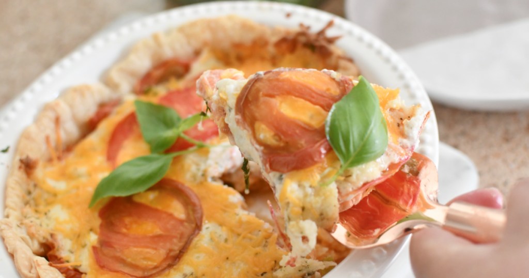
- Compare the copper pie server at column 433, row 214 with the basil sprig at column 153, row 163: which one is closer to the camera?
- The copper pie server is nearer the lens.
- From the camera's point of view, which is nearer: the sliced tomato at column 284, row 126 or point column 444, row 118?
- Going with the sliced tomato at column 284, row 126.
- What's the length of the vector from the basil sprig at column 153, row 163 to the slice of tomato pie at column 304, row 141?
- Around 14.2 centimeters, point to point.
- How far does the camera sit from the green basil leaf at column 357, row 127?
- About 37.6 centimeters.
